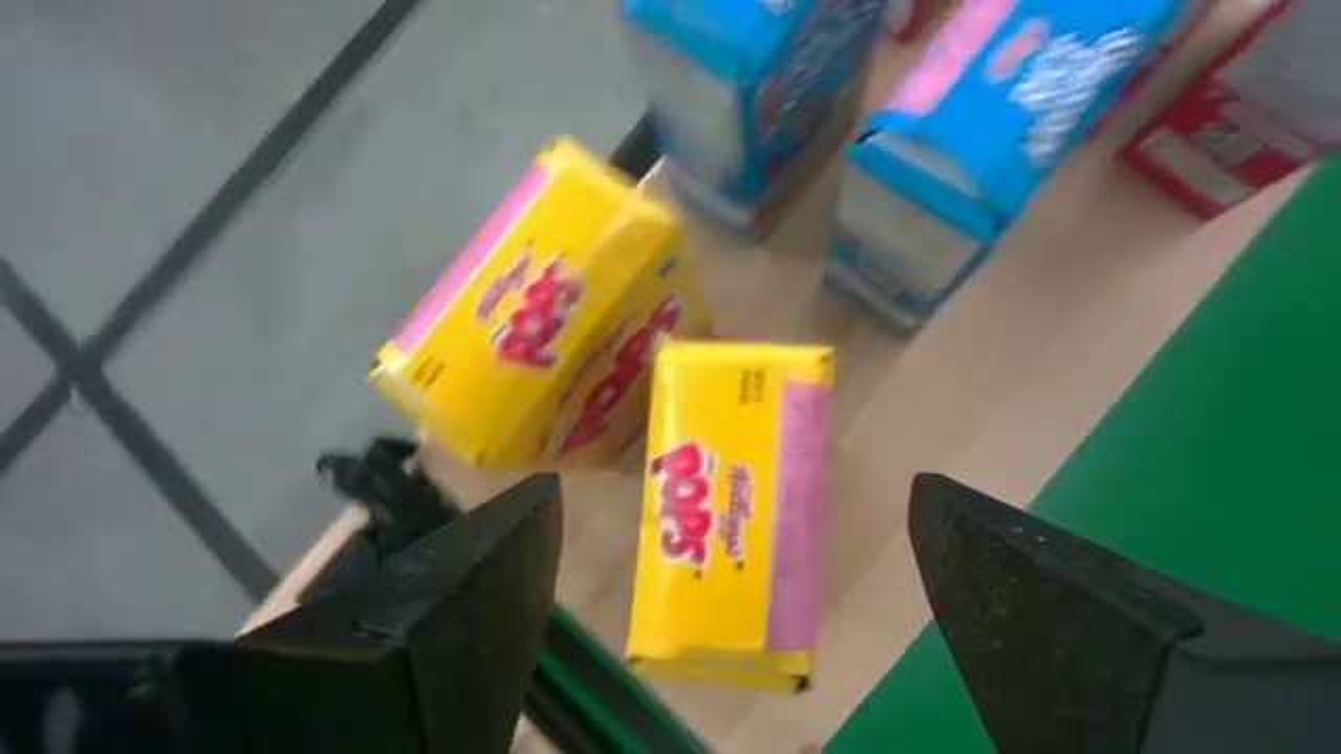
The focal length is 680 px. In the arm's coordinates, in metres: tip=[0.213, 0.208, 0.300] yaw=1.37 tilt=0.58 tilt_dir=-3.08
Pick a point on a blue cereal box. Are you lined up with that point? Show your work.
Blue cereal box: at (1027, 65)
Where the gripper would land: (751, 507)
Gap right in the image ≈ 0.062 m
Gap up in the image ≈ 0.092 m
Image right, in the arm's axes = (cos(yaw), sin(yaw)) = (cos(1.37), sin(1.37)) = (0.199, 0.980)
Image up, in the arm's axes = (-sin(yaw), cos(yaw)) = (-0.980, 0.199)
Move = gap right × image right + gap up × image up = 0.062 × (0.199, 0.980) + 0.092 × (-0.980, 0.199) = (-0.078, 0.079) m
Goal = tip + move = (0.213, 0.208) + (-0.078, 0.079) = (0.135, 0.287) m
Distance to move = √((-0.078)² + 0.079²) = 0.111 m
Lined up (within 0.02 m)? 0.111 ≥ 0.02, so no
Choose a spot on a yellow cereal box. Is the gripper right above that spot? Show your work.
Yellow cereal box: at (723, 627)
Where the gripper would land: (751, 507)
Gap right in the image ≈ -0.006 m
Gap up in the image ≈ -0.024 m
Image right, in the arm's axes = (cos(yaw), sin(yaw)) = (cos(1.37), sin(1.37)) = (0.199, 0.980)
Image up, in the arm's axes = (-sin(yaw), cos(yaw)) = (-0.980, 0.199)
Move = gap right × image right + gap up × image up = -0.006 × (0.199, 0.980) + (-0.024) × (-0.980, 0.199) = (0.022, -0.011) m
Goal = tip + move = (0.213, 0.208) + (0.022, -0.011) = (0.235, 0.197) m
Distance to move = √(0.022² + (-0.011)²) = 0.025 m
Lined up (within 0.02 m)? 0.025 ≥ 0.02, so no
